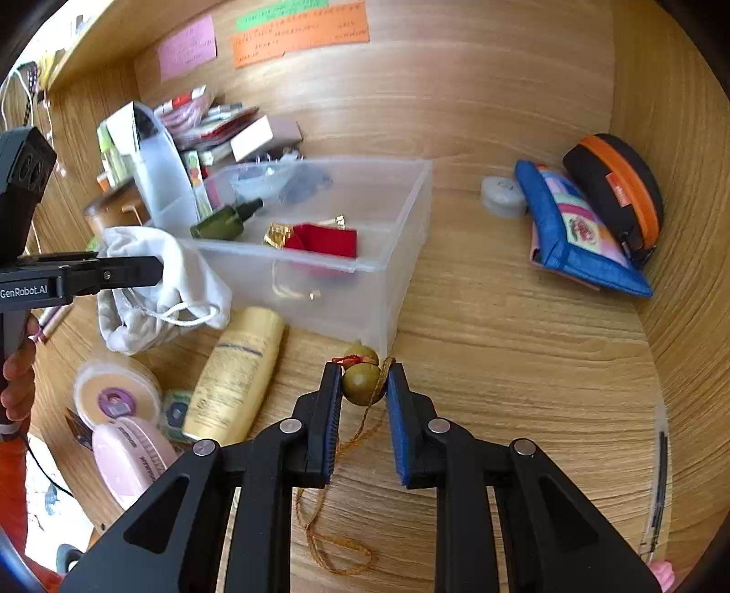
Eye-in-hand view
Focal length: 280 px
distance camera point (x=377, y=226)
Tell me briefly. It's 289 mm away.
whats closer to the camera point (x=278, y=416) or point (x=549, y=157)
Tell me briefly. Point (x=278, y=416) is the nearer one.
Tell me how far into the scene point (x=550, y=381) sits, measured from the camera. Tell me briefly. It's roughly 154 mm from the lens.
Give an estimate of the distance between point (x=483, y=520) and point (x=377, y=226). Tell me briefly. Looks like 277 mm.
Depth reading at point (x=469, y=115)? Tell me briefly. Point (x=469, y=115) sits about 273 mm away.
